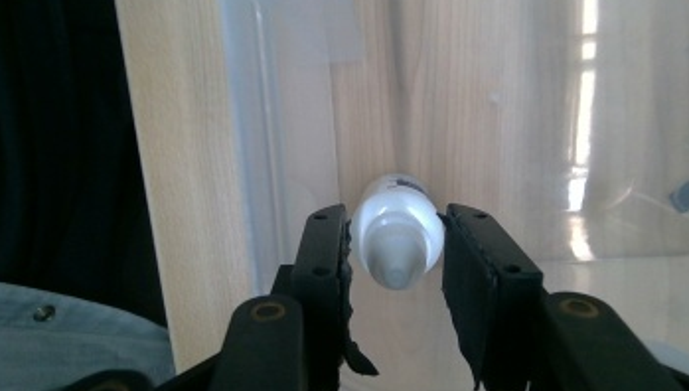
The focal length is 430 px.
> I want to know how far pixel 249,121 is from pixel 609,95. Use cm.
15.0 centimetres
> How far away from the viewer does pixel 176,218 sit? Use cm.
20.1 centimetres
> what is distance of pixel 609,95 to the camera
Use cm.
17.1 centimetres
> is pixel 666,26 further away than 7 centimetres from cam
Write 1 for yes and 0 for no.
1
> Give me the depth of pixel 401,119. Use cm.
18.2 centimetres
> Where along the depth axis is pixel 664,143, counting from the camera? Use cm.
17.2 centimetres
